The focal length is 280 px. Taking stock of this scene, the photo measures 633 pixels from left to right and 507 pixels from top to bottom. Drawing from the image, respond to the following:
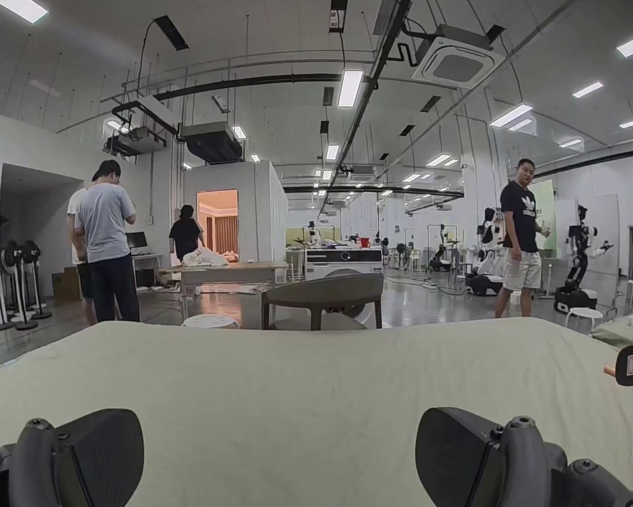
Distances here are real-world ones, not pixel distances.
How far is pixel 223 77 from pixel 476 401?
7.206m

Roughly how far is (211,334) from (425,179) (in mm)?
8714

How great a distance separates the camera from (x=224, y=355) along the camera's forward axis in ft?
2.426

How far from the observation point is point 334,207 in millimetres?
8174

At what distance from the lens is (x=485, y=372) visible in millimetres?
590

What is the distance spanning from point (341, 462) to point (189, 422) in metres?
0.277

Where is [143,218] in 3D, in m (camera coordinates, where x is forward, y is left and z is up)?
(5.936, 4.208, 0.959)

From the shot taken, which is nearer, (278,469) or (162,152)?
(278,469)

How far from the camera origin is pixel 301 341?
88.8cm

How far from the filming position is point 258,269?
201.0 cm

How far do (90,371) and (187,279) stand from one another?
155.0 centimetres

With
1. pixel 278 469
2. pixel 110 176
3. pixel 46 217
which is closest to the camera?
pixel 278 469

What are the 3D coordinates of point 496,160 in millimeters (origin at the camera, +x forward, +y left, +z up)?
(6324, -4875, 2546)

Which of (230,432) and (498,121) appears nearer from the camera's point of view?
(230,432)

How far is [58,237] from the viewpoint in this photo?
397.7cm

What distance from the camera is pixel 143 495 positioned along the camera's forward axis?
0.214 meters

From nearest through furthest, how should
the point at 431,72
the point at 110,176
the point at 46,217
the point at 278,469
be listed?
the point at 278,469, the point at 110,176, the point at 431,72, the point at 46,217

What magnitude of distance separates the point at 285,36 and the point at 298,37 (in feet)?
0.878

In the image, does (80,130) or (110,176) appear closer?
(110,176)

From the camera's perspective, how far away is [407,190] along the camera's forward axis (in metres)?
7.897

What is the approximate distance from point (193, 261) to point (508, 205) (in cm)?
294.9

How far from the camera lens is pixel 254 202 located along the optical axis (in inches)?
270.24

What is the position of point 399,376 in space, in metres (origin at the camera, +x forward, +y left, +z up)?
(0.613, -0.208, -0.291)
